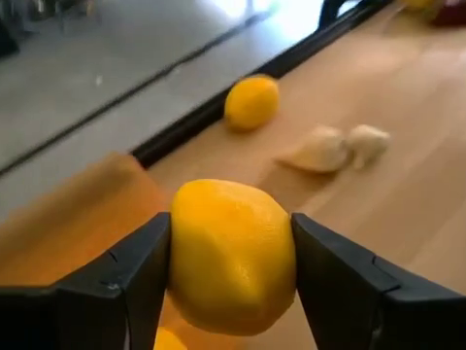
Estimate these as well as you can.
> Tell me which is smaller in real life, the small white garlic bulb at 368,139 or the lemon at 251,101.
small white garlic bulb
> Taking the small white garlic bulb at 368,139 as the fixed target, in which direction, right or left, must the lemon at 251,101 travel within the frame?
right
